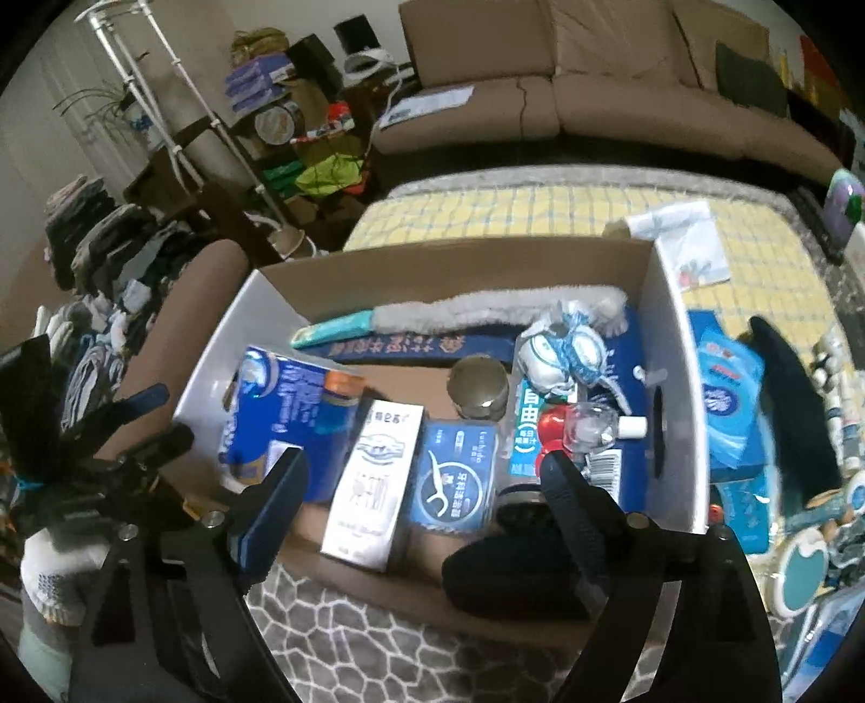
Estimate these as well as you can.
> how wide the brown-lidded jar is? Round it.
Approx. 5 cm
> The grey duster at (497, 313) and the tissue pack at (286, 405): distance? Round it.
Approx. 18 cm
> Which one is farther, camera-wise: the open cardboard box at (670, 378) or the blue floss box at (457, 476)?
The blue floss box
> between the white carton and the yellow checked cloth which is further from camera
The yellow checked cloth
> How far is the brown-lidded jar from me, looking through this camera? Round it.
Approx. 25 cm
